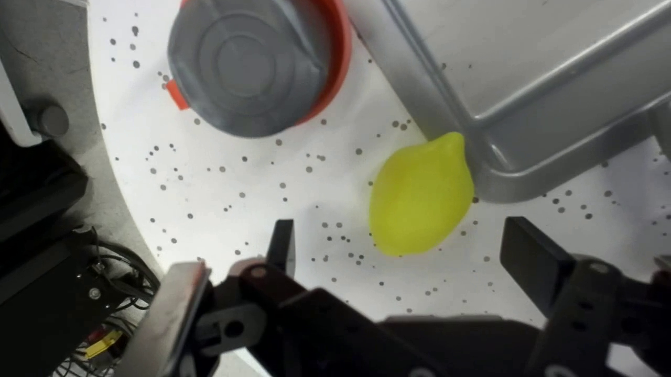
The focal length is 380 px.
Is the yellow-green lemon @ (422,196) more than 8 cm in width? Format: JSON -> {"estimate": false}
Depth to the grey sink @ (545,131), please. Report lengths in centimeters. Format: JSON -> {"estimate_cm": 17.2}
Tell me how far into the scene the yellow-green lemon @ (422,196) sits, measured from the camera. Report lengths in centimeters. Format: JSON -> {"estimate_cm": 15.0}
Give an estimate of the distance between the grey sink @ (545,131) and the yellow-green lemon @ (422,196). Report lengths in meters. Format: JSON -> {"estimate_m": 0.071}
